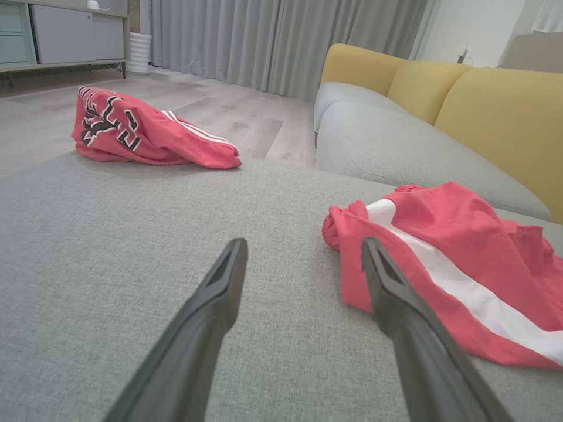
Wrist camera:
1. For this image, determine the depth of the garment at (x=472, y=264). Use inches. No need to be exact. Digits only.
9
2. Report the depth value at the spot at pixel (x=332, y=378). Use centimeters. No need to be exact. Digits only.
17
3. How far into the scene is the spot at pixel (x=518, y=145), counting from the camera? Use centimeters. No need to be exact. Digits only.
89
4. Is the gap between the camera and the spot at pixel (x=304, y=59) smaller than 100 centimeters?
nope
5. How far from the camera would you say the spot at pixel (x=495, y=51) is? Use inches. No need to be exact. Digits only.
64
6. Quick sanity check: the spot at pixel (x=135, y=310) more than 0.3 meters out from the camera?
nope
